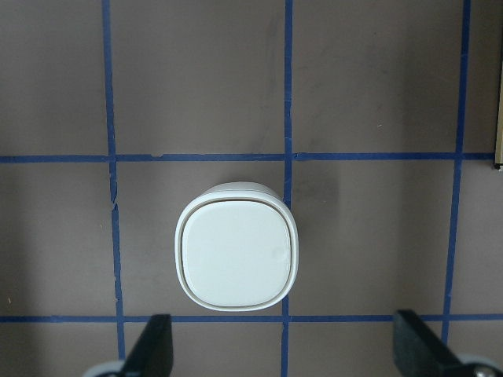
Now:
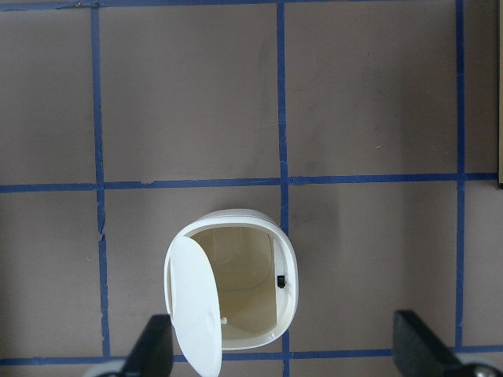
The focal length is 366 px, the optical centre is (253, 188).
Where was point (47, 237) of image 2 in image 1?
[63, 206]
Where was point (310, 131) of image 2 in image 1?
[314, 109]
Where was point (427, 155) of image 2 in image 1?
[428, 134]
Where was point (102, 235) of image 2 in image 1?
[115, 204]
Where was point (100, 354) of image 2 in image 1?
[114, 314]
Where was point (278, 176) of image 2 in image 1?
[283, 152]
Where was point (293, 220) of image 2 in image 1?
[296, 194]
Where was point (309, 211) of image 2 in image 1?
[311, 186]
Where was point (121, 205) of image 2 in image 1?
[132, 177]
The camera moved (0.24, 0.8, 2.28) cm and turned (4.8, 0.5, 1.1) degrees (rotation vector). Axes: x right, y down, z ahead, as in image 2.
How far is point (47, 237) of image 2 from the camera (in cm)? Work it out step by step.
Same point in image 1: (63, 206)
Lens distortion: small
Corrected for the turn = (63, 206) rotated by (-4.8, -0.5, -1.1) degrees = (58, 241)
Shift in x = 58 - 47 = 11 px
Pixels from centre = 58 - 253 = -195 px
Depth = (focal length * move right - pixels from centre * move ahead) / shift = (366 * 0.24 - (-195) * 2.28) / 11 = (87.84 - (-444.6)) / 11 = 532.44 / 11 = 48.4 cm
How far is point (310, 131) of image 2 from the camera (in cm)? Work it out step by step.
Same point in image 1: (314, 109)
Lens distortion: small
Corrected for the turn = (314, 109) rotated by (-4.8, -0.5, -1.1) degrees = (309, 140)
Shift in y = 140 - 131 = 9 px, too small to triangulate
Depth ≈ 48.1 cm
